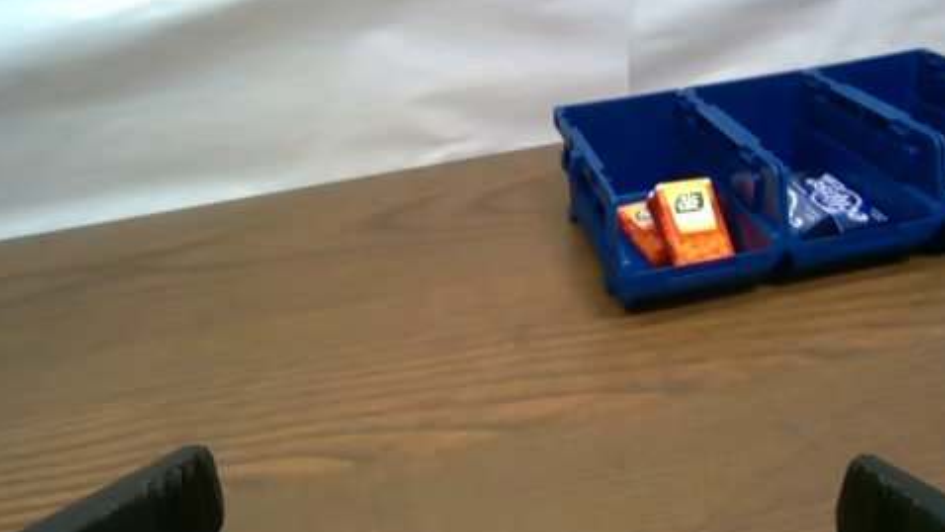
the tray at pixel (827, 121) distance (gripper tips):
448mm
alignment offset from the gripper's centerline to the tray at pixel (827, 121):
right by 199mm, down by 46mm
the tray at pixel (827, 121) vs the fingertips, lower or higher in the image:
higher
